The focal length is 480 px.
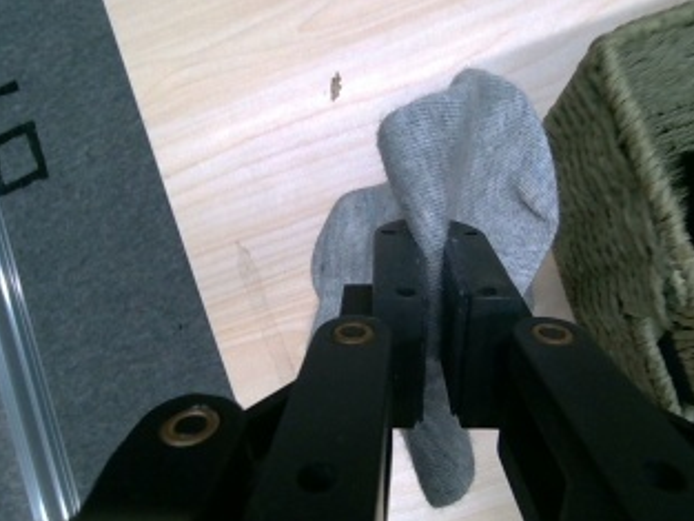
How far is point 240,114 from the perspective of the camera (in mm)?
280

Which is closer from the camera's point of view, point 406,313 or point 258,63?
point 406,313

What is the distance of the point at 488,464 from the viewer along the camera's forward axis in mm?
250

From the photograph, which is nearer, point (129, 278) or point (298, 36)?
point (298, 36)

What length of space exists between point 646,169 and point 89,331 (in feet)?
3.456

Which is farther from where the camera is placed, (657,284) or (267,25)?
(267,25)

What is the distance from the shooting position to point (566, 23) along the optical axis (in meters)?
0.253

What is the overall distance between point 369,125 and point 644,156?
16.0 cm

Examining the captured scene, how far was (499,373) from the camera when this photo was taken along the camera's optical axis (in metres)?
0.084

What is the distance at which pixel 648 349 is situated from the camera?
17.5cm

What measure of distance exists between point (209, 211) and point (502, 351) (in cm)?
22.7

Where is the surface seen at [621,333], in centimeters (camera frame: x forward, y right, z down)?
(19.3, 11.6, 3.1)

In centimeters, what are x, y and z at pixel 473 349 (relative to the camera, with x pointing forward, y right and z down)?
(8.4, 2.3, 1.6)

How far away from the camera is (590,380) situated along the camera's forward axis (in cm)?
6.3

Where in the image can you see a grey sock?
(466,162)

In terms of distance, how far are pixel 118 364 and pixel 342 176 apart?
87.0 centimetres

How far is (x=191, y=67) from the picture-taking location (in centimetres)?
28.7

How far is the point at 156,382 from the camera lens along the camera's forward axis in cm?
96.2
